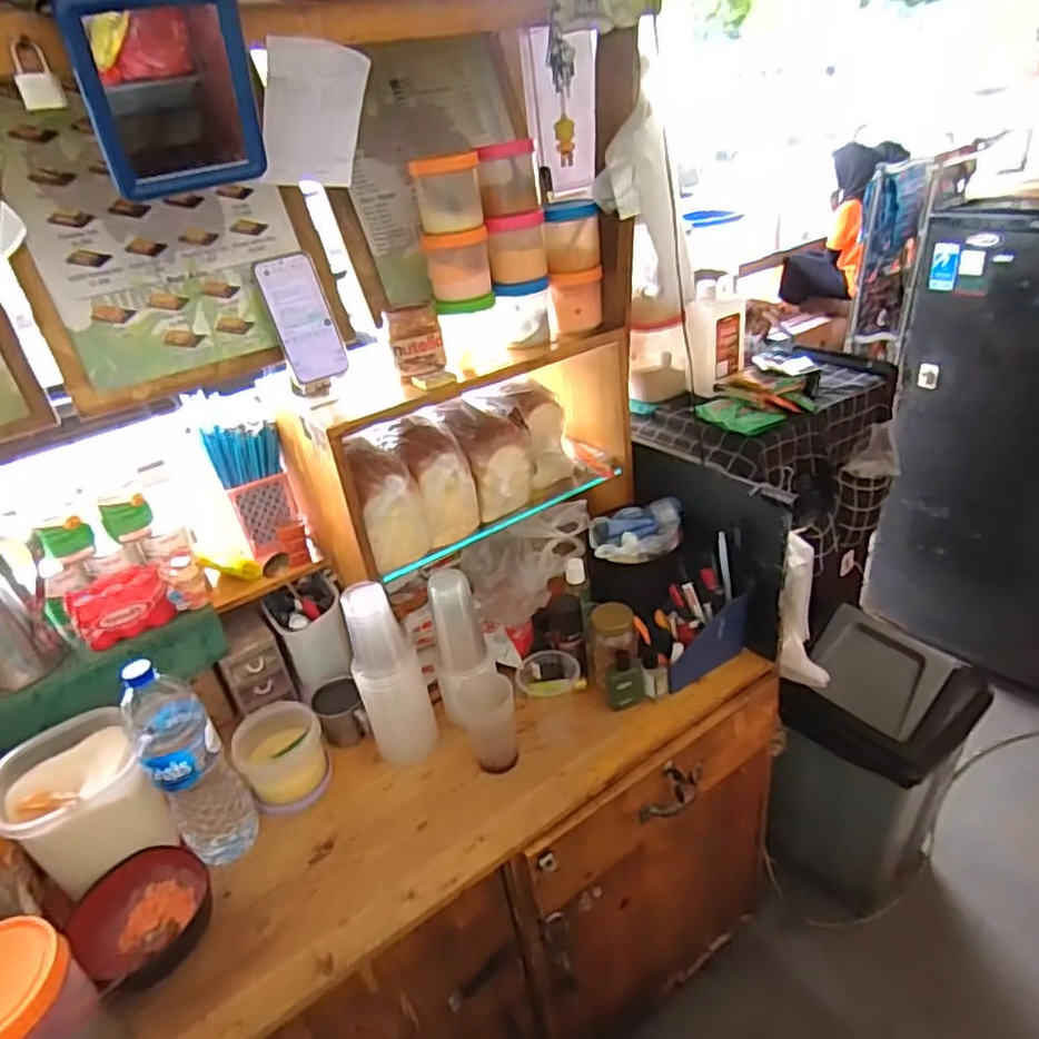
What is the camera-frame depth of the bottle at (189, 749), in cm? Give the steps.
Edges: (132, 660), (239, 858)
True size across the line of sight ≈ 28.2 cm
Apparent size = √((239 - 132)² + (858 - 660)²) = 225 px
Focal length ≈ 700 px
Distance = focal length · true size / apparent size = 700 · 28.2 / 225 = 87.7 cm
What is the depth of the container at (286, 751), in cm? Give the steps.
Edges: (280, 701), (280, 814)
True size across the line of sight ≈ 16.2 cm
Apparent size = 814 - 701 = 113 px
Distance = focal length · true size / apparent size = 700 · 16.2 / 113 = 100.4 cm
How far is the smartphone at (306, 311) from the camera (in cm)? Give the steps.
Edges: (278, 256), (325, 381)
True size across the line of sight ≈ 17.6 cm
Apparent size = √((325 - 278)² + (381 - 256)²) = 134 px
Distance = focal length · true size / apparent size = 700 · 17.6 / 134 = 91.9 cm
